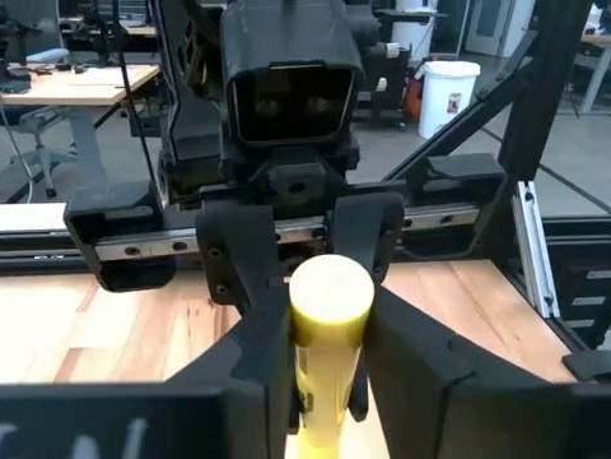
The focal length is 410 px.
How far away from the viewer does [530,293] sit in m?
0.463

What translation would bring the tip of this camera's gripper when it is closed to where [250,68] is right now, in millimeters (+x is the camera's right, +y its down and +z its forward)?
(-26, -75, 31)

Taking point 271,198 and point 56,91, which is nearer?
point 271,198

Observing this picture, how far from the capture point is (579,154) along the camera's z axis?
3.343 meters

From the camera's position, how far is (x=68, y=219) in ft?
0.512

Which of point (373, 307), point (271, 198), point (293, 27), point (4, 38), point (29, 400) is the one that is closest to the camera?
point (29, 400)

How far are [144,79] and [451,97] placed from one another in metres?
2.487

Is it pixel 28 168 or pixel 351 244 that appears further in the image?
pixel 28 168

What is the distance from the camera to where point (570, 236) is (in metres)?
0.552

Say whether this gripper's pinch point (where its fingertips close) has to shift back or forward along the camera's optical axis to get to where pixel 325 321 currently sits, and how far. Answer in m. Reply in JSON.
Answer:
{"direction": "back", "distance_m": 0.021}

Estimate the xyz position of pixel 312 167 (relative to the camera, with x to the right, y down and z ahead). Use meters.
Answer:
(0.003, -0.026, 0.174)

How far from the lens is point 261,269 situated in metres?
0.159

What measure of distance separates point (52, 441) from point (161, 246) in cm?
14.5

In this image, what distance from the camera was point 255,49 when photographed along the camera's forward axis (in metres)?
0.143

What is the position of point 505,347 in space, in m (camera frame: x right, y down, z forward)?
(0.193, 0.114, 0.401)

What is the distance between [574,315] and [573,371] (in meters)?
0.236

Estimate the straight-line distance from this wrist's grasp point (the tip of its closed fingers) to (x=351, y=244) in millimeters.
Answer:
57

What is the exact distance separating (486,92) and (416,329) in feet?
1.388

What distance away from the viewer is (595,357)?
0.381m

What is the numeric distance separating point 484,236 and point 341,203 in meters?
0.416

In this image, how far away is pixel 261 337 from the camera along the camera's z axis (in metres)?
0.073

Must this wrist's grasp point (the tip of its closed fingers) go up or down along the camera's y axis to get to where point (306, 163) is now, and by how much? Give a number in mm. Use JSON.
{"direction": "up", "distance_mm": 48}

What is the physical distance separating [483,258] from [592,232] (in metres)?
0.181

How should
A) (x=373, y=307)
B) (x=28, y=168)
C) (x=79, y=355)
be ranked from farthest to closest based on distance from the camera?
(x=28, y=168), (x=79, y=355), (x=373, y=307)

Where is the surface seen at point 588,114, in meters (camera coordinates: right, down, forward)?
(2.947, -1.200, 4.357)

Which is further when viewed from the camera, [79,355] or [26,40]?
[26,40]

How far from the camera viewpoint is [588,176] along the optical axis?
116.67 inches
